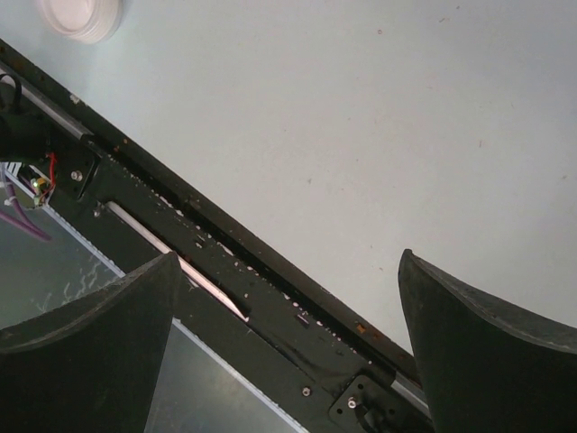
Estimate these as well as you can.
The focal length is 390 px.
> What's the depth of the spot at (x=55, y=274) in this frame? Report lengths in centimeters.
The camera is 55.2 centimeters from the spot at (x=55, y=274).
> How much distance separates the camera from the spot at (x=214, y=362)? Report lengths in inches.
18.8 inches, roughly.
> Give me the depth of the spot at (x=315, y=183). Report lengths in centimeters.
41.4 centimeters.
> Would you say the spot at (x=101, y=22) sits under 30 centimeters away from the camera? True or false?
false
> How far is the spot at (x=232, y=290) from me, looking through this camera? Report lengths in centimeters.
46.1 centimeters or so.
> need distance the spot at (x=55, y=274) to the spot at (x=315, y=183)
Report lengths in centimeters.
About 40.4 centimeters, straight-line.
